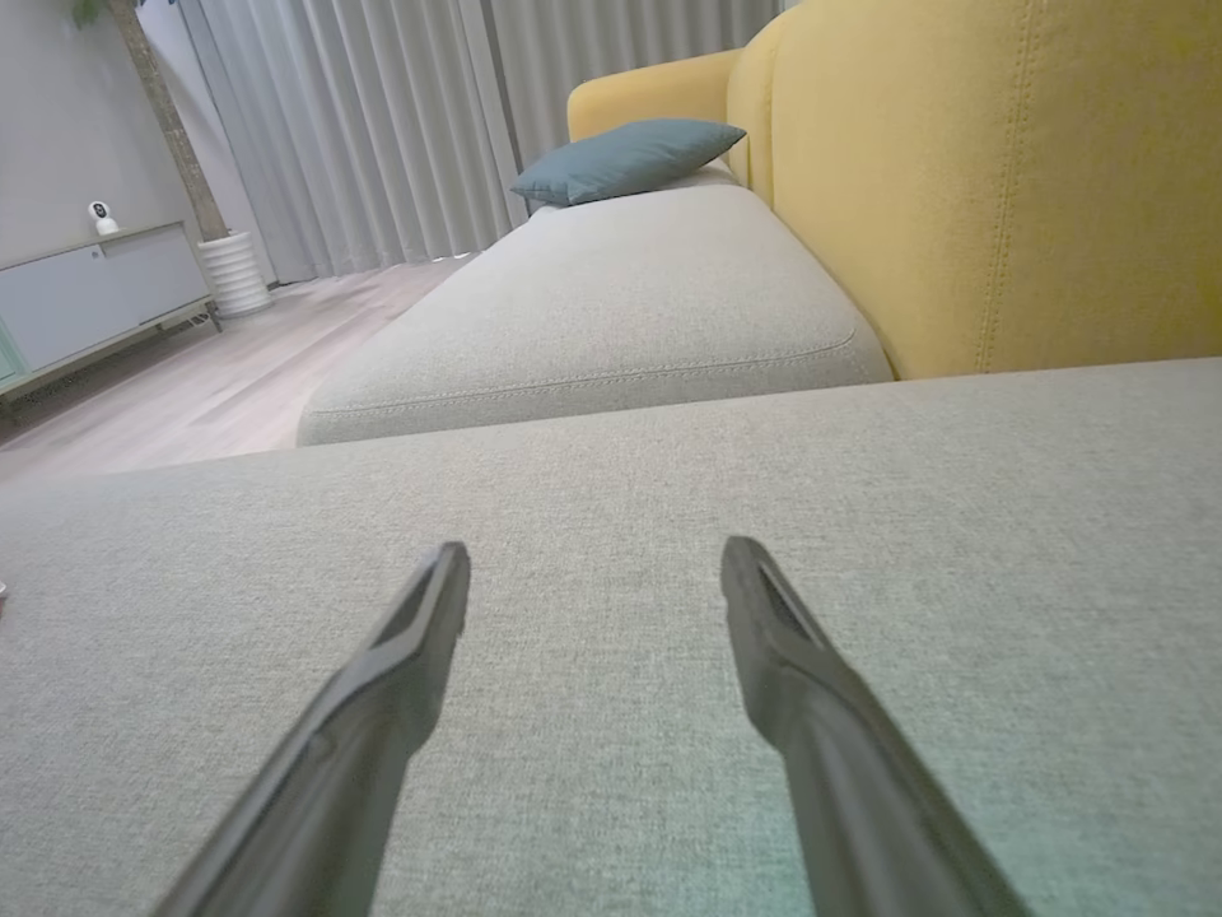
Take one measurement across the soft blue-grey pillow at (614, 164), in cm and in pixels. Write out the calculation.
Actual span: about 55.9 cm
Endpoints: (522, 195), (731, 126)
Span in pixels = sqrt((731 - 522)^2 + (195 - 126)^2) = 220 px
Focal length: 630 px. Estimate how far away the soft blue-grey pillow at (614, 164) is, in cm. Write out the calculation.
Distance = focal length * actual span / span in pixels = 630 * 55.9 / 220 = 160.1 cm
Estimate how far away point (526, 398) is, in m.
0.54
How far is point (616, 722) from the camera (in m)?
0.16
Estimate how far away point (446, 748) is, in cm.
16.1
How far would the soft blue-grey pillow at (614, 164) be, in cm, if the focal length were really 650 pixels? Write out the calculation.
Distance = focal length * actual span / span in pixels = 650 * 55.9 / 220 = 165.2 cm
